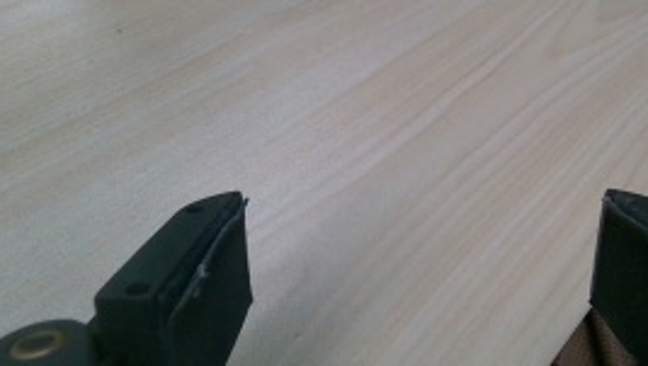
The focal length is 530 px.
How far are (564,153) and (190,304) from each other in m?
0.160

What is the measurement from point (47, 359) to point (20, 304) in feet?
0.268

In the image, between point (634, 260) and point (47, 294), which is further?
point (47, 294)

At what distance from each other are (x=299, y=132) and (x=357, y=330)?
6.6cm

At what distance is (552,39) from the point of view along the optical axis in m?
0.218

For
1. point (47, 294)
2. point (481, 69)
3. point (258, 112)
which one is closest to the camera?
point (47, 294)

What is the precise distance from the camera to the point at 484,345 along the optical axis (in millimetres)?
150

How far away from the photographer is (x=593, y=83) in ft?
0.692

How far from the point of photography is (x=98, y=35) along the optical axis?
174 mm

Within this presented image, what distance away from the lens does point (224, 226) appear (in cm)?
9.0

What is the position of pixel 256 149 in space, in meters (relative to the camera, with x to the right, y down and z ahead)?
(-0.021, -0.010, 0.166)

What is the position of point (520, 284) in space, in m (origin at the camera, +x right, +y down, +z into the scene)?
(0.062, 0.032, 0.161)

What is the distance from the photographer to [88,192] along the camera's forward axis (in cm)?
15.0

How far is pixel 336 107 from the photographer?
0.179 metres

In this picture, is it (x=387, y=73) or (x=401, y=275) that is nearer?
(x=401, y=275)

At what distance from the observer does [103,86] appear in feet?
0.543

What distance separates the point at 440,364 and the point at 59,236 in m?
0.108

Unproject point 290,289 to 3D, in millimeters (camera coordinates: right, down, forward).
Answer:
(-9, 30, 148)

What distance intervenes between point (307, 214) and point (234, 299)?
0.218 feet

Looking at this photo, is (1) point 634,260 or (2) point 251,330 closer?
(1) point 634,260

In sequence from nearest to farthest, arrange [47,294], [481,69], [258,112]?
[47,294] < [258,112] < [481,69]

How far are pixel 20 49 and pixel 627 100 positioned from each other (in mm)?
222

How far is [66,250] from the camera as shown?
142mm
